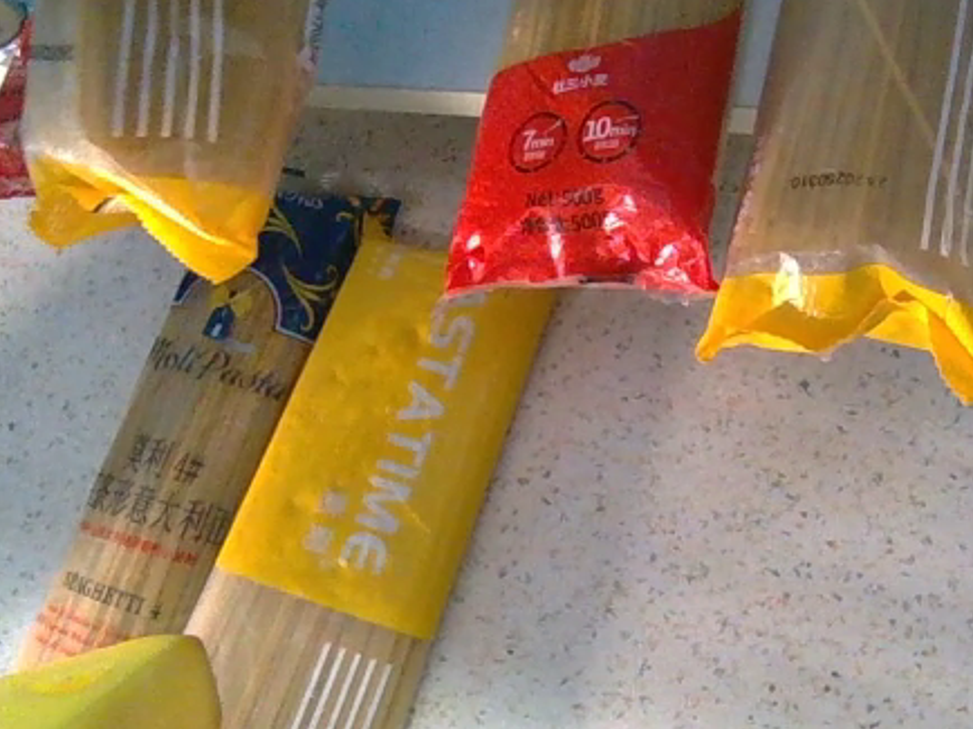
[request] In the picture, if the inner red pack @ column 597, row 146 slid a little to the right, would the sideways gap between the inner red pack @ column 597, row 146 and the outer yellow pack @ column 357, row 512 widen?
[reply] yes
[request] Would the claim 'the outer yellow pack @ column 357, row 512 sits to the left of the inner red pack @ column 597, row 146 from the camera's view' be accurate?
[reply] yes
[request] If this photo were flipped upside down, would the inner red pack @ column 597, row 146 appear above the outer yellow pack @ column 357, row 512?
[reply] no
